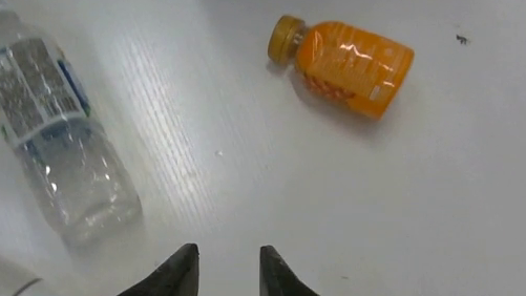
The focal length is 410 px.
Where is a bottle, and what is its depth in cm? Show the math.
Location: (37, 102)
Edge pixels: (5, 137), (84, 94)
Span in the image = sqrt((84 - 5)**2 + (137 - 94)**2) = 90 px
Real span ~ 6.3 cm
Depth = focal length * real span / span in the image = 410 * 6.3 / 90 = 28.7 cm
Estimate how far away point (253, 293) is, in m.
0.345
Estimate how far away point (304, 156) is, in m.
0.371
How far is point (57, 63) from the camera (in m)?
0.302
